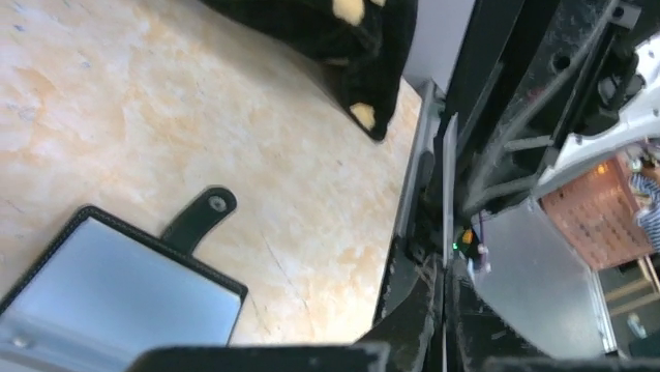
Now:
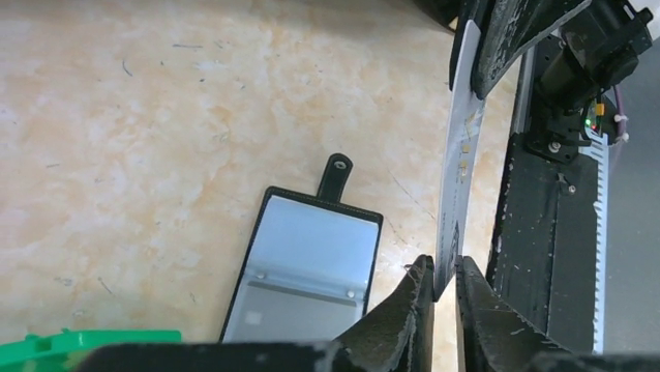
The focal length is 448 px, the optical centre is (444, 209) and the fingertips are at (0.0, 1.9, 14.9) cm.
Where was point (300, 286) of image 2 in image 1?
[96, 371]
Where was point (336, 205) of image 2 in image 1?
[186, 259]
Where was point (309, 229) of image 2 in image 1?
[137, 283]
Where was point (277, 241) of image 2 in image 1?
[75, 291]
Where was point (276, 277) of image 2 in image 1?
[54, 350]
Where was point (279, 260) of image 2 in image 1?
[69, 322]
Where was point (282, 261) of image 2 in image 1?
[75, 324]
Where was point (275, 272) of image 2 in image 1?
[55, 340]
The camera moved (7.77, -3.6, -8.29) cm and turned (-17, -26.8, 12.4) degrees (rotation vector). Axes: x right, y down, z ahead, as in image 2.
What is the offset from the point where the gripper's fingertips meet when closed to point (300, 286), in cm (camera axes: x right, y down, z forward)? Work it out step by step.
Same point in image 1: (96, 371)
Lens distortion: small
With the camera's turn undone = (96, 371) rotated by (17, 26.8, -12.4) degrees = (386, 249)
Disparity in x = 386 − 300 = 86 px
Pixels from centre = 386 − 444 = -58 px
Depth = (focal length × move right − pixels from centre × move ahead) ÷ disparity = (448 × 7.77 − (-58) × (-8.29)) ÷ 86 = (3480.96 − 480.82) ÷ 86 = 3000.14 ÷ 86 = 34.9 cm
Right of the camera = (x − centre x) × depth ÷ focal length = (300 − 444) × 34.9 ÷ 448 = -11.2 cm
Down from the camera = (y − centre y) × depth ÷ focal length = (286 − 209) × 34.9 ÷ 448 = 6.0 cm
From the fingertips = (right, down, depth) − fingertips = (-11.2, 6.0, 34.9) − (0.0, 1.9, 14.9) = (-11.2, 4.1, 20.0) cm
Between the fingers? no
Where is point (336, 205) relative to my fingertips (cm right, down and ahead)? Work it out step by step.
Same point in image 1: (186, 259)
Lens distortion: small
With the camera's turn undone = (186, 259) rotated by (17, 26.8, -12.4) degrees = (420, 152)
Disparity in x = 420 − 336 = 84 px
Pixels from centre = 420 − 444 = -24 px
Depth = (focal length × move right − pixels from centre × move ahead) ÷ disparity = (448 × 7.77 − (-24) × (-8.29)) ÷ 84 = (3480.96 − 198.96) ÷ 84 = 3282 ÷ 84 = 39.1 cm
Right of the camera = (x − centre x) × depth ÷ focal length = (336 − 444) × 39.1 ÷ 448 = -9.4 cm
Down from the camera = (y − centre y) × depth ÷ focal length = (205 − 209) × 39.1 ÷ 448 = -0.3 cm
From the fingertips = (right, down, depth) − fingertips = (-9.4, -0.3, 39.1) − (0.0, 1.9, 14.9) = (-9.4, -2.2, 24.2) cm
Between the fingers? no
